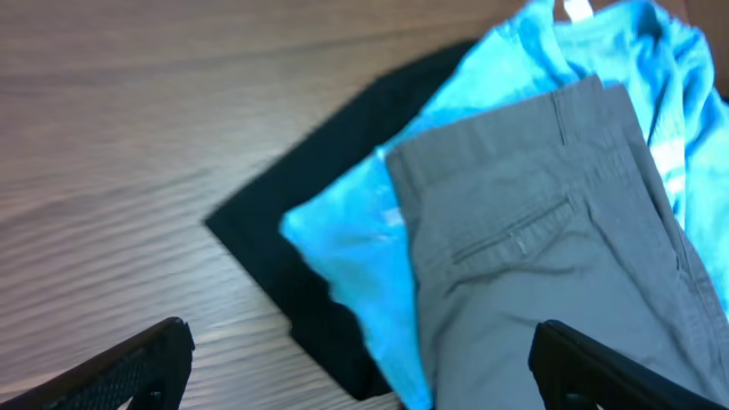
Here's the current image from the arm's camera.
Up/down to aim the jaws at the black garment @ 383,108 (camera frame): up
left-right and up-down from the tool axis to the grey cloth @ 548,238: right: 157mm, down: 85mm
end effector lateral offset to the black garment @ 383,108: right: 17mm
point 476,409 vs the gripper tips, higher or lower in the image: lower
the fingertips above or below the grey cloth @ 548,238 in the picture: below
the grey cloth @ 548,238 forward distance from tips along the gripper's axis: 201mm
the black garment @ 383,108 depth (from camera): 309mm
